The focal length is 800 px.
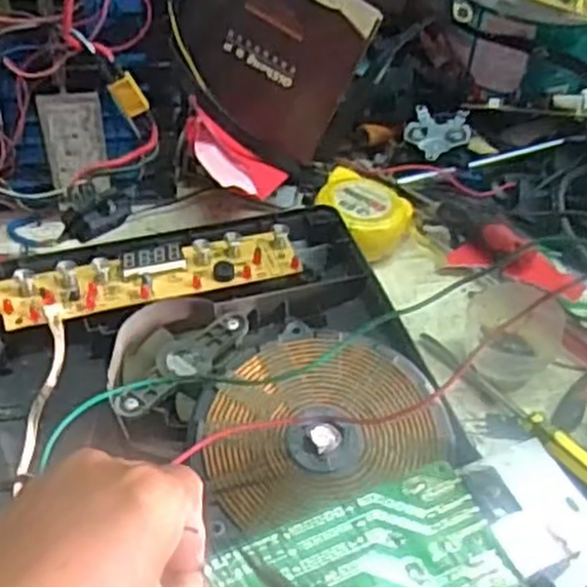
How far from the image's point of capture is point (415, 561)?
0.367 metres

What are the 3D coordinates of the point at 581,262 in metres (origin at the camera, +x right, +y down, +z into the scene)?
(0.212, -0.022, 0.593)

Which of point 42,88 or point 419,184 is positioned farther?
point 419,184

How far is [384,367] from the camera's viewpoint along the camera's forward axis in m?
0.459

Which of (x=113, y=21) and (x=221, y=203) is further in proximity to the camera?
(x=221, y=203)

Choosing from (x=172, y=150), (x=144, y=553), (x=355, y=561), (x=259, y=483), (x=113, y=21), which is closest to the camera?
(x=144, y=553)

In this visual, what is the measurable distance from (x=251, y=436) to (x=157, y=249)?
0.152 meters

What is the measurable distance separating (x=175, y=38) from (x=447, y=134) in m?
0.216

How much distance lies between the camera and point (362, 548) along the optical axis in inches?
14.66

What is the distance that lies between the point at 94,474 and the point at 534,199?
1.405 ft

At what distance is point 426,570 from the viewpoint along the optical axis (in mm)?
365

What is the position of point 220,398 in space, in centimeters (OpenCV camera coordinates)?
(-4.1, 6.0, 44.7)

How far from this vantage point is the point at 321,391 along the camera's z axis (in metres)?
0.449

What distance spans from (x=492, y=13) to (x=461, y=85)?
0.063 metres

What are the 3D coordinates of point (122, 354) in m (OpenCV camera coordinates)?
(-0.102, 0.038, 0.481)

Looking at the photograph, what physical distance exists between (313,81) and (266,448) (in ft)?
0.996

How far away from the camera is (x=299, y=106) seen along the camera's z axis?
0.622m

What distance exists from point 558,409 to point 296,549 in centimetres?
21.2

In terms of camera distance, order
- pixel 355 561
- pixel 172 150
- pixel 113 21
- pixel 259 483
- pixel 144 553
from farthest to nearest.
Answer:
pixel 172 150, pixel 113 21, pixel 259 483, pixel 355 561, pixel 144 553

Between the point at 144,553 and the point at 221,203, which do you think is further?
the point at 221,203

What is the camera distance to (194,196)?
0.631 metres

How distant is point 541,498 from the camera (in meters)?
0.394

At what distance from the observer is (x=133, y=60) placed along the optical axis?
0.532 m
